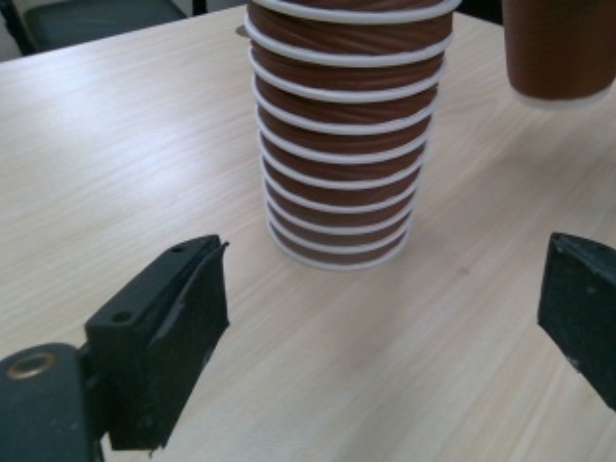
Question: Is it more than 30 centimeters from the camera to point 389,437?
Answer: No

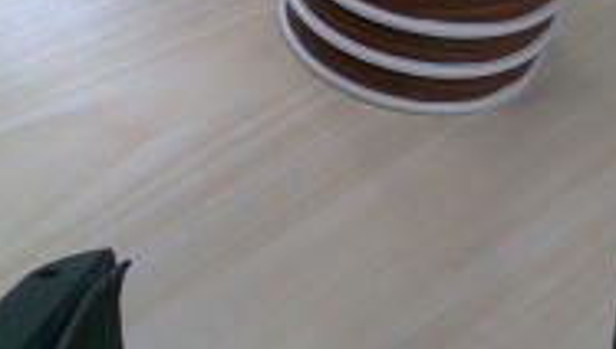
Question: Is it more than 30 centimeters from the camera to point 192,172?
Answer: No

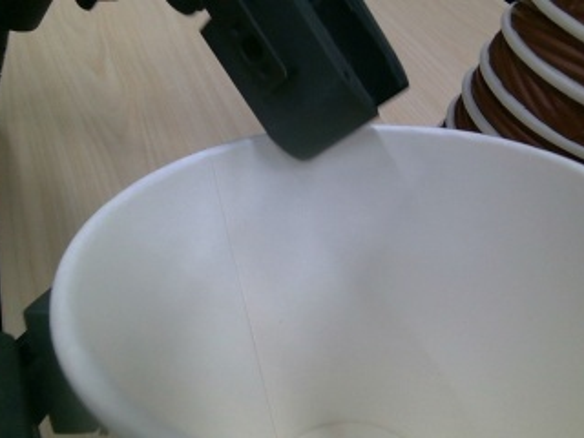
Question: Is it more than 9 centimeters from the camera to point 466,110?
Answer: Yes

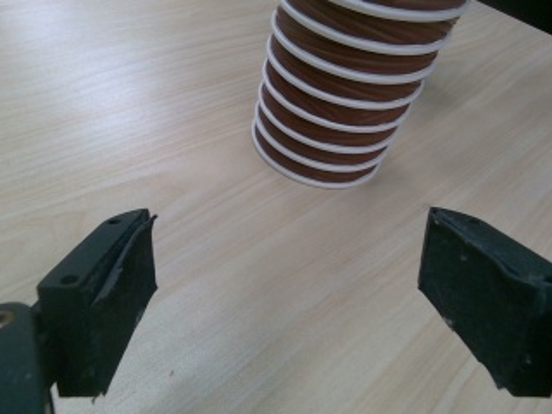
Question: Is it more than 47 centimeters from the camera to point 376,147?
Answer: No

